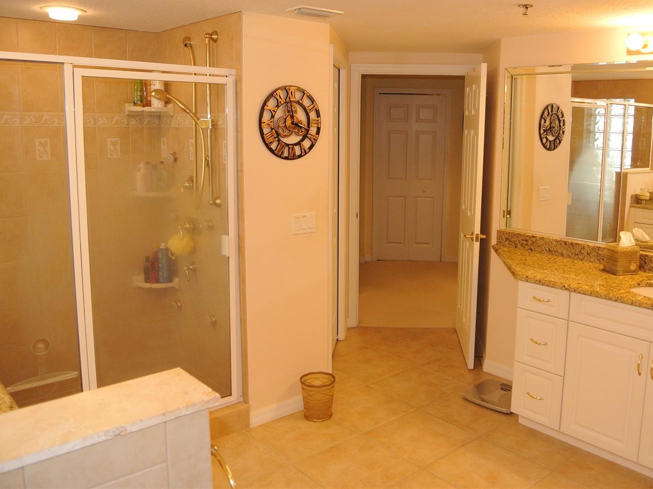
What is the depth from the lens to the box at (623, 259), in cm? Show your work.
Opposite edges: (603, 259), (639, 259)
True span parallel to the image plane ≈ 20.3 cm
Span in the image = 639 - 603 = 36 px
Focal length ≈ 590 px
Depth = focal length · true span / span in the image = 590 · 20.3 / 36 = 332.7 cm
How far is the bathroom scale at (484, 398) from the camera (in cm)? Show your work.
Opposite edges: (462, 394), (511, 409)
True span parallel to the image plane ≈ 31.6 cm
Span in the image = √((511 - 462)² + (409 - 394)²) = 51 px
Depth = focal length · true span / span in the image = 590 · 31.6 / 51 = 365.6 cm
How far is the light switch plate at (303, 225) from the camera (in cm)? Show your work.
Opposite edges: (291, 224), (316, 224)
True span parallel to the image plane ≈ 13.6 cm
Span in the image = 316 - 291 = 25 px
Depth = focal length · true span / span in the image = 590 · 13.6 / 25 = 321.0 cm
